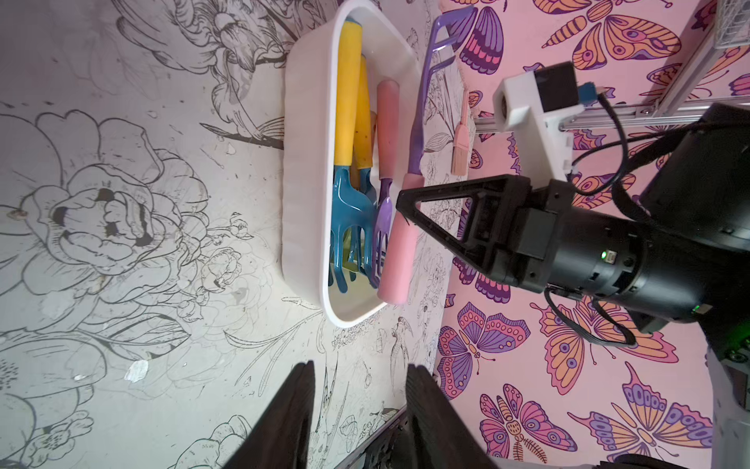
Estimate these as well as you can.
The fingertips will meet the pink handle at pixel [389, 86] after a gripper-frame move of 3.0 cm right, 8.9 cm up and 26.1 cm forward.
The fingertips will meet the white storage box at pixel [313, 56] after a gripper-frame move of 3.4 cm left, 10.7 cm up and 15.5 cm forward.
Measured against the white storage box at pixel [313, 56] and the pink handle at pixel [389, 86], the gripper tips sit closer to the white storage box.
